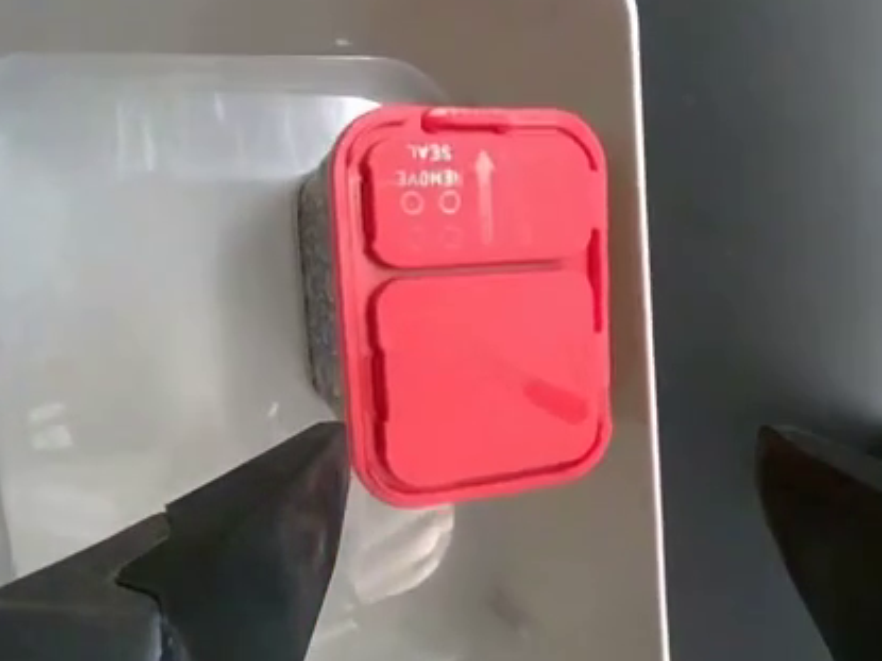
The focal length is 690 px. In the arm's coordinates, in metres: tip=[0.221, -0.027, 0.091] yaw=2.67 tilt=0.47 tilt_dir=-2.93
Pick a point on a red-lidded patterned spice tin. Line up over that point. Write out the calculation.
Red-lidded patterned spice tin: pixel (472, 300)
Where the gripper would land: (535, 436)
Error right in the picture ≈ -0.012 m
Error up in the picture ≈ 0.024 m
Picture right, in the arm's axes = (cos(yaw), sin(yaw)) = (cos(2.67), sin(2.67)) = (-0.891, 0.454)
Picture up, in the arm's axes = (-sin(yaw), cos(yaw)) = (-0.454, -0.891)
Move = error right · picture right + error up · picture up = -0.012 · (-0.891, 0.454) + 0.024 · (-0.454, -0.891) = (0.000, -0.027) m
New position = tip + move = (0.221, -0.027) + (0.000, -0.027) = (0.221, -0.054) m
Length of the move = √(0.000² + (-0.027)²) = 0.027 m
Lined up before moving (within 0.02 m)? 0.027 ≥ 0.02, so no
